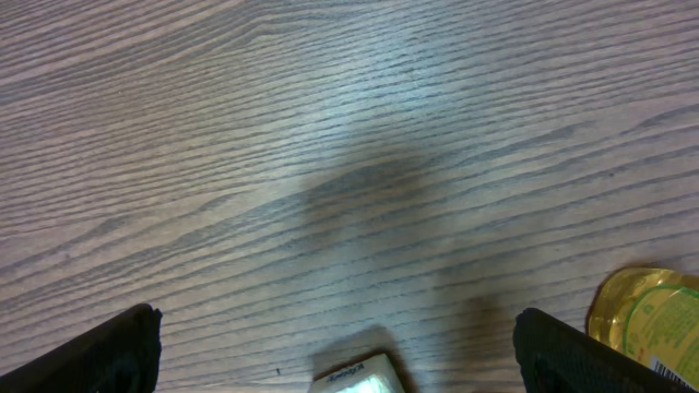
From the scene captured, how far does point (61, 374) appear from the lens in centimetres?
6.3

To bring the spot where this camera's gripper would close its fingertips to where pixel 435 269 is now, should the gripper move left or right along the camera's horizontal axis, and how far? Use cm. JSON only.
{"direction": "right", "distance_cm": 5.0}

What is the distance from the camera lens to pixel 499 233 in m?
0.189

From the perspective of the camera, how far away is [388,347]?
0.680 feet

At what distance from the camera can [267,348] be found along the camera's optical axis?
218 millimetres

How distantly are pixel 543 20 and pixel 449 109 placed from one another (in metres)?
0.061

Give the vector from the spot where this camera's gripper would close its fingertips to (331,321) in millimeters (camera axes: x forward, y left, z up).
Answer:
(115, 9, -40)

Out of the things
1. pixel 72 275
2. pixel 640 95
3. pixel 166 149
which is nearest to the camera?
pixel 640 95

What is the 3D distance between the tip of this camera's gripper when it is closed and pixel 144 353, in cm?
5.1

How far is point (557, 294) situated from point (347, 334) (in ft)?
0.389

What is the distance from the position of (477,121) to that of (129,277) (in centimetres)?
22.8

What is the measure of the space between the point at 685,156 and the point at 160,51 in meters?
0.280

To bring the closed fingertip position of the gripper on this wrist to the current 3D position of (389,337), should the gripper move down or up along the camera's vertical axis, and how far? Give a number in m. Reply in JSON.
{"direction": "down", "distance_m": 0.049}

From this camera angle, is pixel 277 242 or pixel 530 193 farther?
pixel 277 242

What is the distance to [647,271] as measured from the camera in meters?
0.176

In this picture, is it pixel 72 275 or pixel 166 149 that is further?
pixel 72 275

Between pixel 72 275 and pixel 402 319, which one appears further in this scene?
pixel 72 275

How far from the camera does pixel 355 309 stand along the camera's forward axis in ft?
0.677

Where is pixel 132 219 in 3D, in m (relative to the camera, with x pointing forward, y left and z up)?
(0.216, 0.131, -0.015)

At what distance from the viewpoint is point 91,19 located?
20.1cm

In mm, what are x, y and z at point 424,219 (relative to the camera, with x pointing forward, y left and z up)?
(193, -43, -14)

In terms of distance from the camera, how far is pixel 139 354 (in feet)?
0.281

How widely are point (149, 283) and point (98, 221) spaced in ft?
0.163

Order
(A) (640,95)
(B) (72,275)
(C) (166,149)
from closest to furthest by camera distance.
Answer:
(A) (640,95), (C) (166,149), (B) (72,275)

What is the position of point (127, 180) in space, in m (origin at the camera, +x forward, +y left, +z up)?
(0.213, 0.132, 0.009)

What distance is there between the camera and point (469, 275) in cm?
19.5

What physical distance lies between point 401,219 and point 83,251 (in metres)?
0.201
